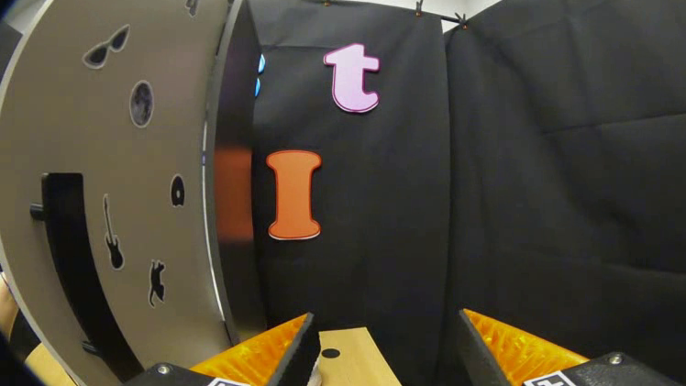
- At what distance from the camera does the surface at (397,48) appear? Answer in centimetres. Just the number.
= 94.5
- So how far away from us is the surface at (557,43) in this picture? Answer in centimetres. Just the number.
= 56.0
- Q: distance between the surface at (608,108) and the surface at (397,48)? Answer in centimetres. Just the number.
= 75.5
